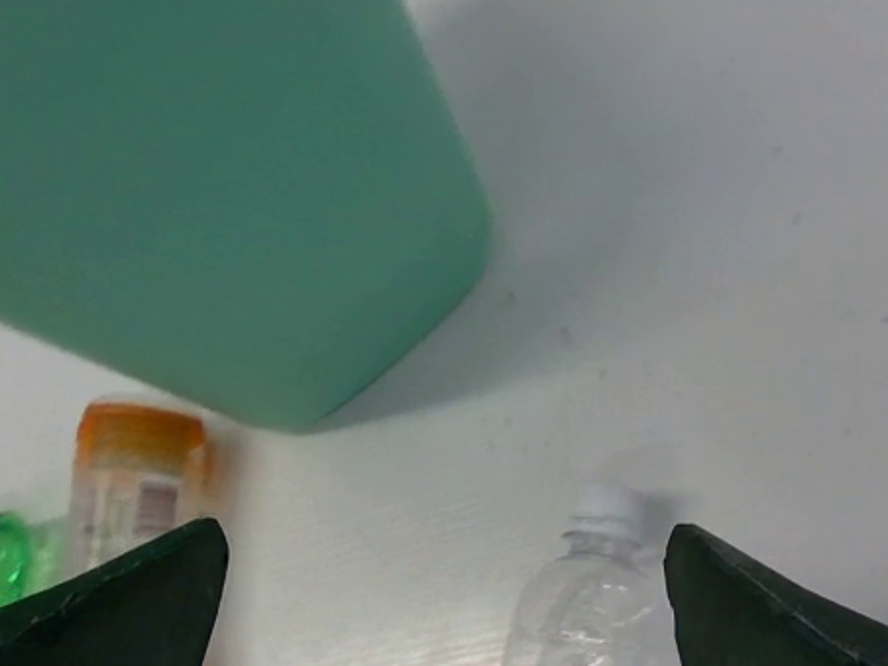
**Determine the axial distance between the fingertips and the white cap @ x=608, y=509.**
0.098 m

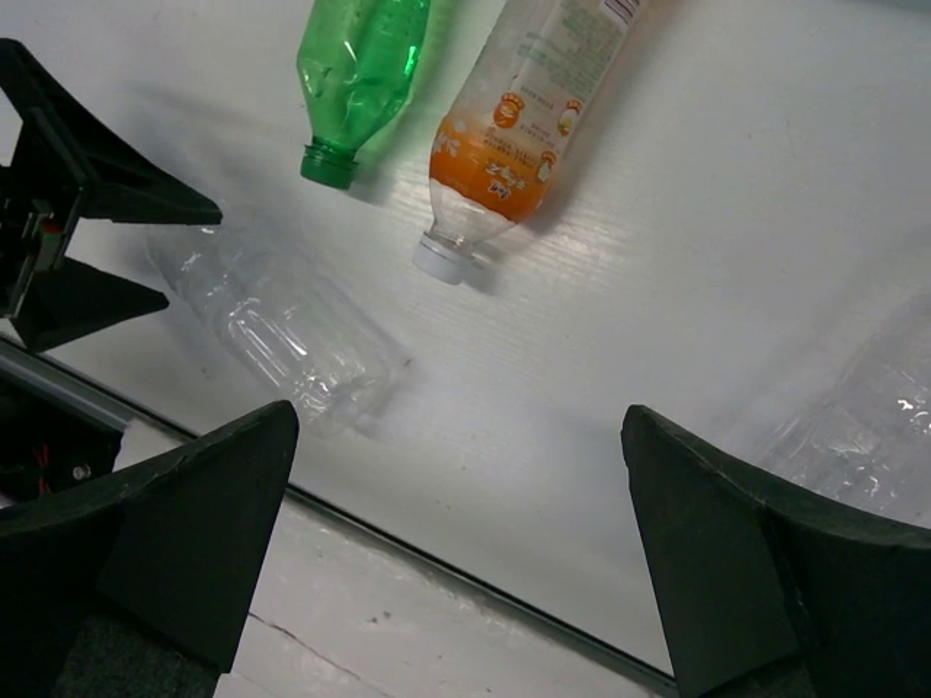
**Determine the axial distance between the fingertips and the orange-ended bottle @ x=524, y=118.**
0.165 m

